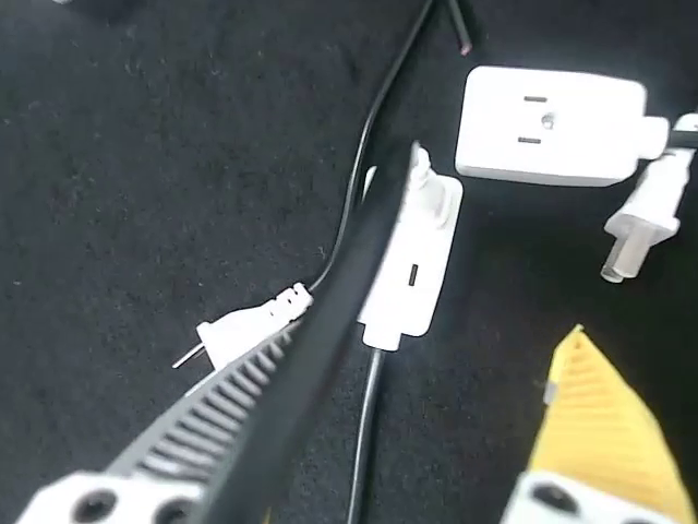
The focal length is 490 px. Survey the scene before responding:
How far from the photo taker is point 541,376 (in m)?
0.163

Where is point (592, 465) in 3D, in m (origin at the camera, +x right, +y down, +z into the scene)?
(0.041, 0.034, 0.081)

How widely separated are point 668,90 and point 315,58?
0.113 metres

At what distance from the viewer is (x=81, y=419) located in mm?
189

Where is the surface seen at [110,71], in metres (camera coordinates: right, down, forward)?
(-0.083, -0.068, 0.183)

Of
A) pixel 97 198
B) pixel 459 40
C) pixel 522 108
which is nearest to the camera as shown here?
pixel 522 108

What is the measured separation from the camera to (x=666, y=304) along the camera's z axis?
0.514 ft

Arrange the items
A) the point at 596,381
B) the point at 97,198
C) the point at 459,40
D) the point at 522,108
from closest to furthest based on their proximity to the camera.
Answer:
the point at 596,381 → the point at 522,108 → the point at 459,40 → the point at 97,198

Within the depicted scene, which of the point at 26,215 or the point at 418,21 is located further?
the point at 26,215

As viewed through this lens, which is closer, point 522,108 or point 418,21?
point 522,108

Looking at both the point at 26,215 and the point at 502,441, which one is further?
the point at 26,215

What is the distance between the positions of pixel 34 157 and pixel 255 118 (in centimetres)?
8.8

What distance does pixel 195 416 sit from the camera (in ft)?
0.303

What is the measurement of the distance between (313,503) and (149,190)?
4.99 inches

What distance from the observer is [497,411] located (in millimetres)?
166

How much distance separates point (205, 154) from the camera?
0.178 m

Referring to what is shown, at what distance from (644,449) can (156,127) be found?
17.1cm

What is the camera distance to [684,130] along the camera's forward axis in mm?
146

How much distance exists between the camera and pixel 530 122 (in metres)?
0.143

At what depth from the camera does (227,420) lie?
92mm

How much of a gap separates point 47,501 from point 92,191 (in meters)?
0.139

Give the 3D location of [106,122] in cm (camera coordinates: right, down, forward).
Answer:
(-8.5, -4.9, 18.4)

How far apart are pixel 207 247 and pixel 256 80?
0.202 feet
